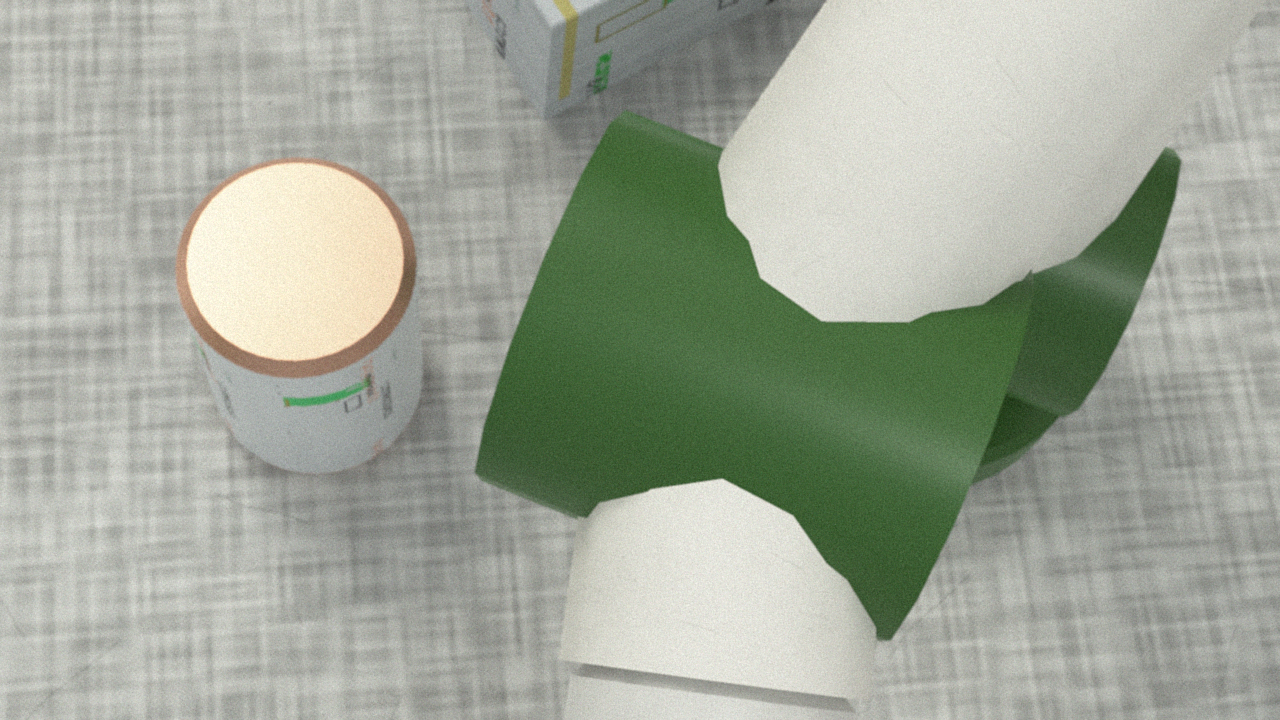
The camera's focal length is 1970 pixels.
* **point (x=215, y=283) to the can located at (x=305, y=312) straight line:** 29 millimeters
* **point (x=185, y=542) to point (x=238, y=550) straight line:** 19 millimeters
* **point (x=352, y=155) to point (x=596, y=387) straight line:** 353 millimeters
* **point (x=519, y=422) to point (x=604, y=557) straight line:** 35 millimeters
* **point (x=519, y=422) vs the can located at (x=305, y=312) closest:** Point (x=519, y=422)
* **estimated depth of point (x=352, y=155):** 743 millimeters
* **point (x=596, y=387) distance from lens:** 414 millimeters
* **depth reading for point (x=604, y=557):** 429 millimeters
